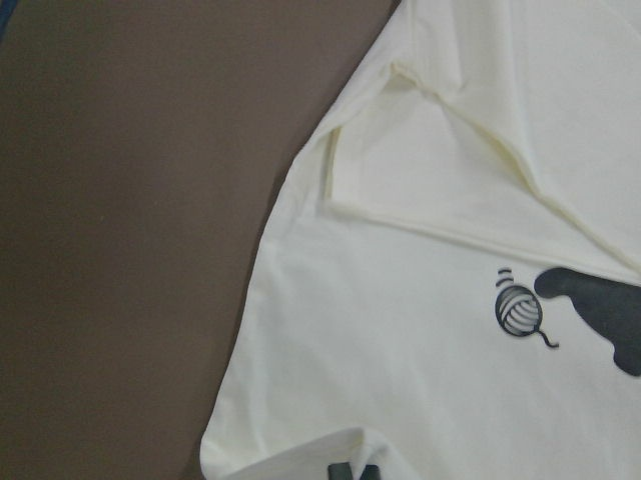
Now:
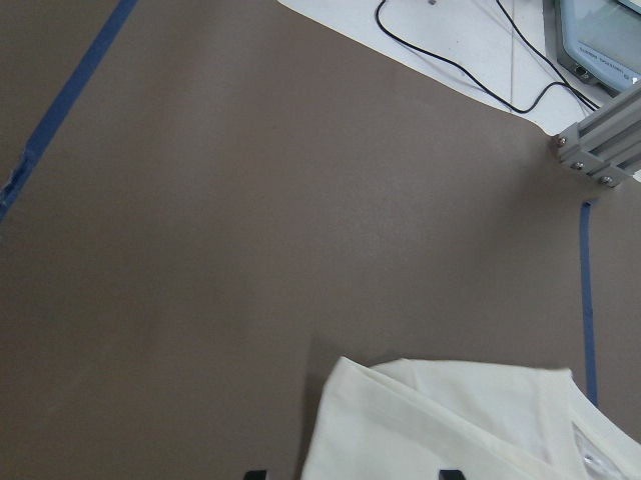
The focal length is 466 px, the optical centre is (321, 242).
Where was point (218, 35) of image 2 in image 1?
out of view
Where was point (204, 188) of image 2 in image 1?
out of view
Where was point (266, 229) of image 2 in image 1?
out of view
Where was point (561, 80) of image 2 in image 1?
out of view
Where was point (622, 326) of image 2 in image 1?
out of view
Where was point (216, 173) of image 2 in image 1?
out of view
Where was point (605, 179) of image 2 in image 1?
out of view
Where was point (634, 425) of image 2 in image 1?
out of view
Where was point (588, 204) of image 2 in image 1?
out of view
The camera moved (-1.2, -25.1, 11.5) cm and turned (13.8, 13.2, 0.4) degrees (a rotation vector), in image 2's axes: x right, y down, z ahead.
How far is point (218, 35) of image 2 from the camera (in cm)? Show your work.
Same point in image 1: out of view, so can't triangulate
Estimated depth: about 33.3 cm
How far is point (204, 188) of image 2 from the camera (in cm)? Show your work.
Same point in image 1: out of view, so can't triangulate
Estimated depth: about 28.4 cm
